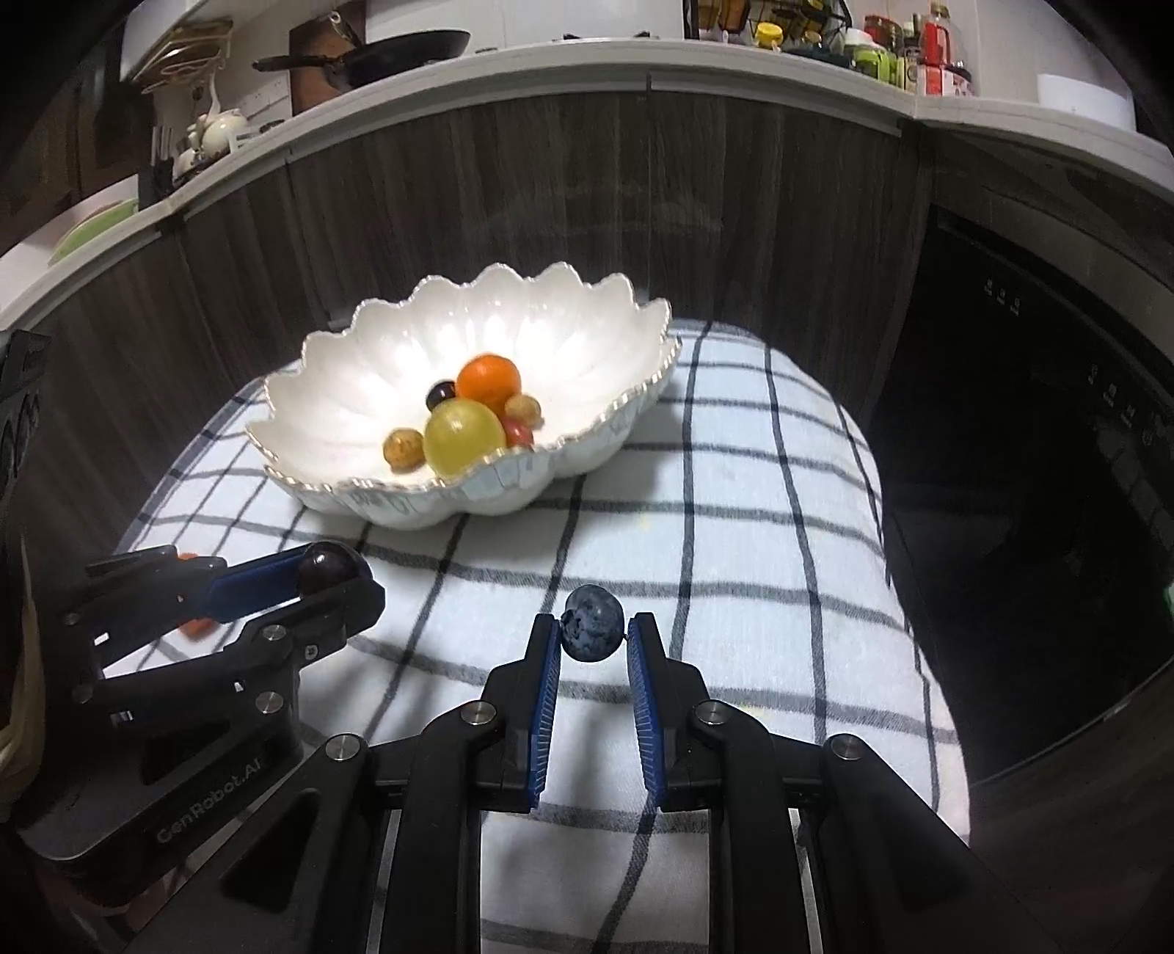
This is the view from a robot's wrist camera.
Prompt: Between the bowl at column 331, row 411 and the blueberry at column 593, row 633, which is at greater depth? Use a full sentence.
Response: In this photo, of the bowl at column 331, row 411 and the blueberry at column 593, row 633, the more distant one is the bowl.

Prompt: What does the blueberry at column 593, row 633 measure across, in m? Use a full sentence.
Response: The estimated width of the blueberry at column 593, row 633 is 0.017 m.

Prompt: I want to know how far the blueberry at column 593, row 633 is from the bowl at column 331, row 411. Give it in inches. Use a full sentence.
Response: The direct distance between the blueberry at column 593, row 633 and the bowl at column 331, row 411 works out to 11.1 in.

